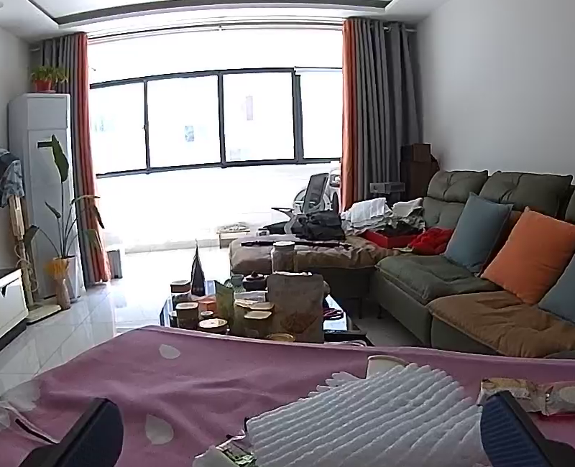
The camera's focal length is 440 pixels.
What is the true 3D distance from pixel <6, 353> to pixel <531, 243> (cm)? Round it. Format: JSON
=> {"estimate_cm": 283}
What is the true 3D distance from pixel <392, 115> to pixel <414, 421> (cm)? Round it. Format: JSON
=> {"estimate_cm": 389}
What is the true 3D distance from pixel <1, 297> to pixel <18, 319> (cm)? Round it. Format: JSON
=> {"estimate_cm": 25}
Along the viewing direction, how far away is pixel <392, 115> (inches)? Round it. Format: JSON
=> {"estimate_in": 150}
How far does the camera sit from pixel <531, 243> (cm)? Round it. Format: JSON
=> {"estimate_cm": 169}
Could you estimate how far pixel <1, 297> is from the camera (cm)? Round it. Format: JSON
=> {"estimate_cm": 230}
